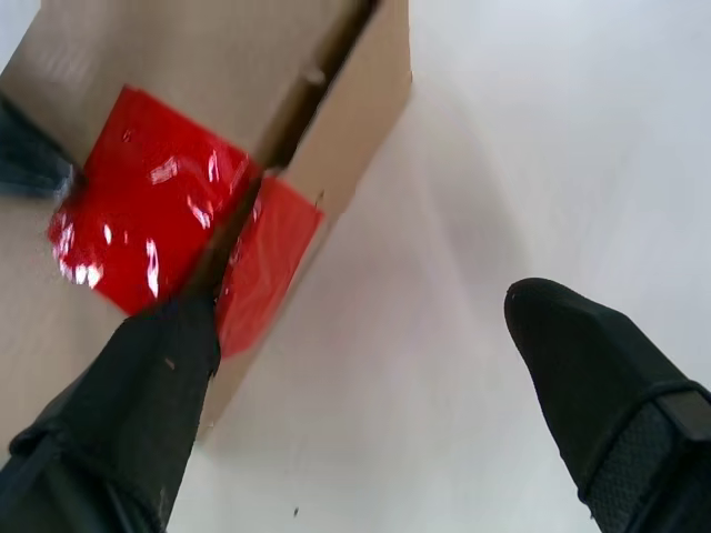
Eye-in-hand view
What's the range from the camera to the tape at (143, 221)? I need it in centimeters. 9.3 centimeters
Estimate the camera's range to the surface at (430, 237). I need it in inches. 5.7 inches
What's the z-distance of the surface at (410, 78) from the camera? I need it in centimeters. 14.3 centimeters
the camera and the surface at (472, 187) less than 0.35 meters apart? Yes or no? Yes
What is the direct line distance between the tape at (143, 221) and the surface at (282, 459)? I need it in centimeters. 9.2 centimeters
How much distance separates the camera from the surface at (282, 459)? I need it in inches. 5.7 inches
